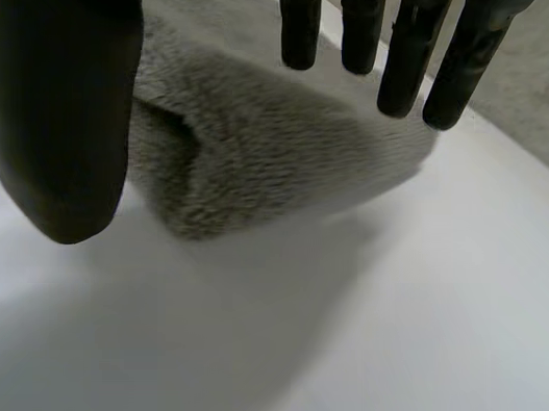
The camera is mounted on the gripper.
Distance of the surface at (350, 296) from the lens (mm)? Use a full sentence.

Along the camera's viewing axis, the surface at (350, 296) is 263 millimetres out.

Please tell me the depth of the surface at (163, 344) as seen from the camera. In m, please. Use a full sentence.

The z-distance from the camera to the surface at (163, 344) is 0.206 metres.

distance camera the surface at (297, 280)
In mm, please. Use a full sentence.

From the lens, the surface at (297, 280) is about 257 millimetres away.

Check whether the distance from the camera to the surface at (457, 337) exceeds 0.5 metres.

No.

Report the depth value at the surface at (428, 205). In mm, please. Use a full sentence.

Relative to the camera, the surface at (428, 205) sits at a depth of 348 millimetres.

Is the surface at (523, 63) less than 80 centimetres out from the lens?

Yes.

